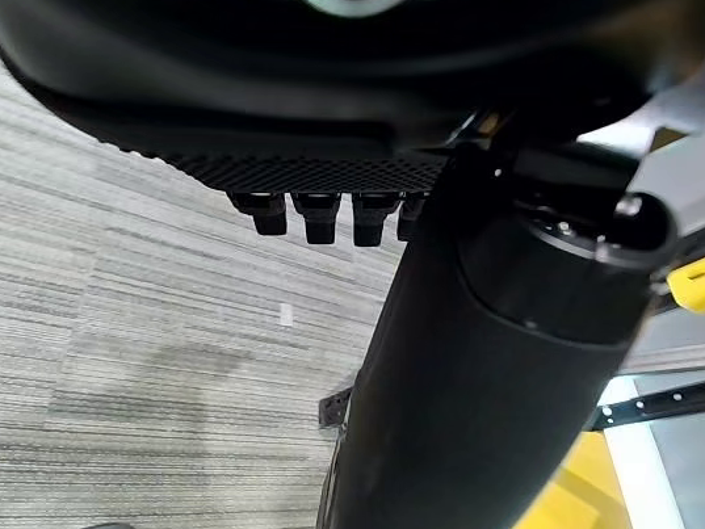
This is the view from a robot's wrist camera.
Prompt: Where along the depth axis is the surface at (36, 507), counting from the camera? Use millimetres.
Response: 417 mm.

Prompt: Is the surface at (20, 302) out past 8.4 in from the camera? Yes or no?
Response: Yes.

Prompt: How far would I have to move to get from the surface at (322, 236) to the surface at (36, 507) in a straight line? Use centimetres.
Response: 48.3 cm.

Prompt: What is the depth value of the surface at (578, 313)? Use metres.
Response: 0.057 m.

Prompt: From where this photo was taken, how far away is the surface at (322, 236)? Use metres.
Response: 0.182 m.

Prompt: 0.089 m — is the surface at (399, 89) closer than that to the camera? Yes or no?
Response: Yes.

